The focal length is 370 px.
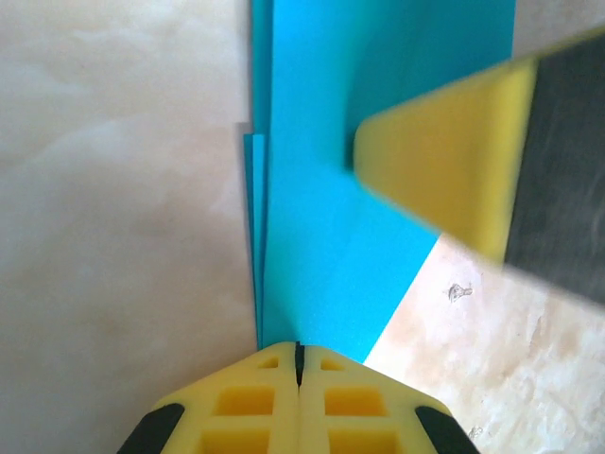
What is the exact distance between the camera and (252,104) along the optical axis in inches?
3.08

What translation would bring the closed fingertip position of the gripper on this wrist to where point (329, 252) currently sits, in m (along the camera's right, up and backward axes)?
(0.008, 0.029, -0.001)

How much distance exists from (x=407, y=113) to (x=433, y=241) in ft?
0.180

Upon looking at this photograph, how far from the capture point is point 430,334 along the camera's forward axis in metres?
0.128

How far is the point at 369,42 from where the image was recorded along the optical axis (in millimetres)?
90

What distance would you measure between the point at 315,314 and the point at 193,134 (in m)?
0.053

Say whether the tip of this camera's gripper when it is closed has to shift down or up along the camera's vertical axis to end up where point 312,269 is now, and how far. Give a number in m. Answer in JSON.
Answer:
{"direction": "up", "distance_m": 0.025}

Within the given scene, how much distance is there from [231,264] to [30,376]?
4.1 centimetres

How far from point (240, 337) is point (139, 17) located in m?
0.067

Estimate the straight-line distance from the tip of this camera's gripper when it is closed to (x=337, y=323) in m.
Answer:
0.016

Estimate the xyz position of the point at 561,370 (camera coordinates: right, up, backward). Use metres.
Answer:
(0.145, -0.077, -0.201)

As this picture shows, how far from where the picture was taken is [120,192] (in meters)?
0.067

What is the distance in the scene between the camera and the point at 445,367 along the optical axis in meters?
0.136

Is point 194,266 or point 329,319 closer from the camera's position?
point 194,266

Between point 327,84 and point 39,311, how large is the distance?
0.074 m

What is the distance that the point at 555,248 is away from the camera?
0.210 feet

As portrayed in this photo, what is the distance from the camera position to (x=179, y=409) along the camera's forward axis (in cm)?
6.3

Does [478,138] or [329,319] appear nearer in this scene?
[478,138]

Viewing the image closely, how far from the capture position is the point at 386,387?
2.78 inches

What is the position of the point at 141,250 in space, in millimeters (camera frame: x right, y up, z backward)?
(-30, -4, -71)

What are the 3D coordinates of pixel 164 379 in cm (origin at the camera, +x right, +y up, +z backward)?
(-2.8, -3.2, -7.8)

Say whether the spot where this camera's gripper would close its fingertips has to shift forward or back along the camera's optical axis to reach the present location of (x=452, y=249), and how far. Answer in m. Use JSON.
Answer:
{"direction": "forward", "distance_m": 0.033}

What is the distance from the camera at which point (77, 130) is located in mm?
62

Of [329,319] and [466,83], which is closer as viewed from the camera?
[466,83]

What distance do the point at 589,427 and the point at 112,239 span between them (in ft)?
1.033
